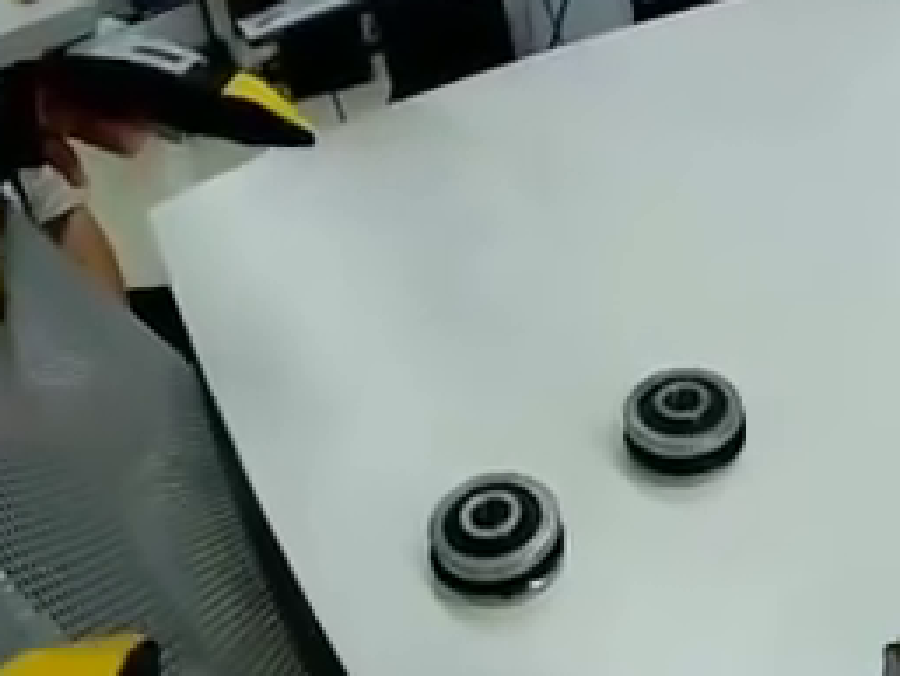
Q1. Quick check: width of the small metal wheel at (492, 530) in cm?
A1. roughly 4.1 centimetres

